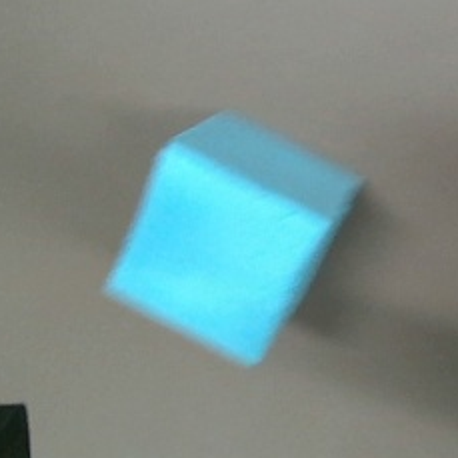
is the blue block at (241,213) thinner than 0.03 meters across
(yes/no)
No.
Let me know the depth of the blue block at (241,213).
258 millimeters.
